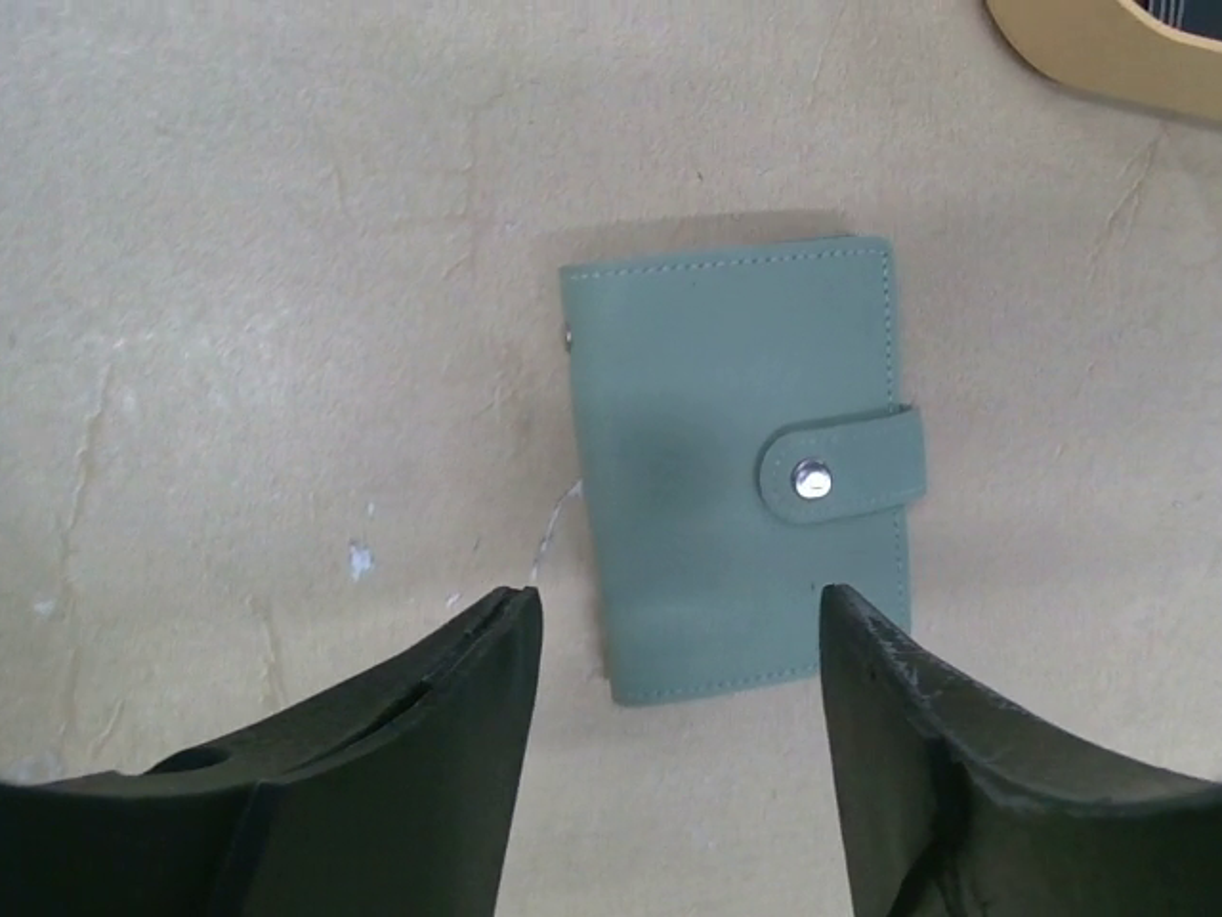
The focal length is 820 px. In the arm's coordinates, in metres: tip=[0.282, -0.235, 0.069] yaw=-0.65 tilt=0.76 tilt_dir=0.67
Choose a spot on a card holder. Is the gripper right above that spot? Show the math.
Card holder: pixel (745, 425)
Spot straight below the gripper: (643, 555)
Error right in the image ~ 0.024 m
Error up in the image ~ 0.030 m
Image right, in the arm's axes = (cos(yaw), sin(yaw)) = (cos(-0.65), sin(-0.65)) = (0.796, -0.605)
Image up, in the arm's axes = (-sin(yaw), cos(yaw)) = (0.605, 0.796)
Move = error right * image right + error up * image up = 0.024 * (0.796, -0.605) + 0.030 * (0.605, 0.796) = (0.037, 0.009) m
Target = tip + move = (0.282, -0.235) + (0.037, 0.009) = (0.319, -0.226) m
Length of the move = sqrt(0.037**2 + 0.009**2) = 0.038 m
Lined up (within 0.02 m)? 0.038 >= 0.02, so no
